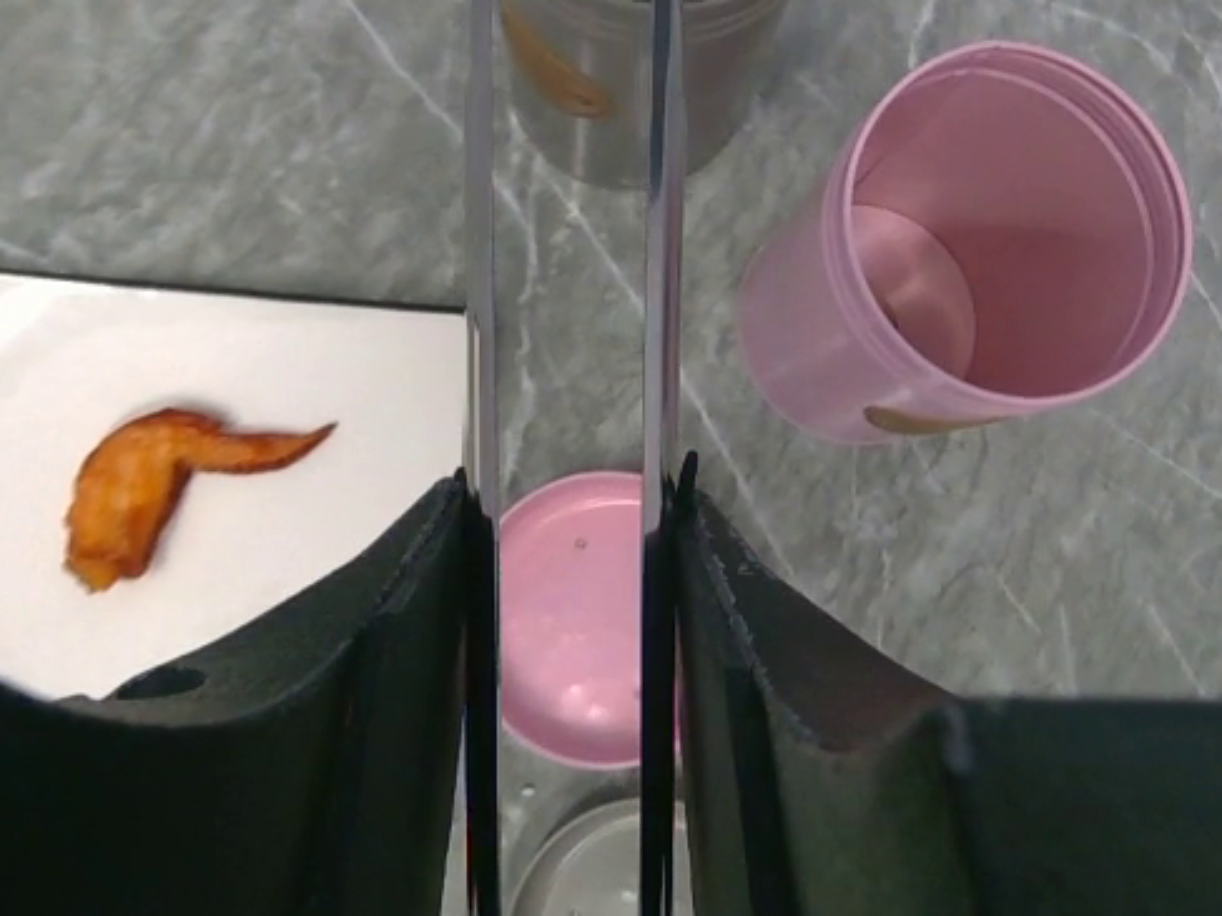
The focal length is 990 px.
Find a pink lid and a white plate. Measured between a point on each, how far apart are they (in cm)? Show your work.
Pink lid: pixel (568, 540), depth ≈ 40.5 cm
White plate: pixel (46, 365), depth ≈ 39.0 cm
Difference across the image ≈ 22.1 cm
Depth difference = 40.5 − 39.0 = 1.5 cm
Total distance = √(difference across the image² + depth difference²) = √(22.1² + 1.5²) = 22.2 cm
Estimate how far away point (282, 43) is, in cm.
42.9
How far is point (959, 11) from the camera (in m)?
0.453
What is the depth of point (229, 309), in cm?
39.9
